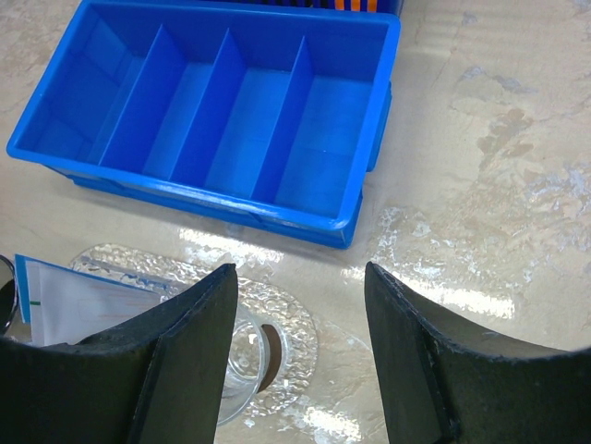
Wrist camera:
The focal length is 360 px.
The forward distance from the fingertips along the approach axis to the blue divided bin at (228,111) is 27 cm.
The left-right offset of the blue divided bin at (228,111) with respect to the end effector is 8 cm to the left.
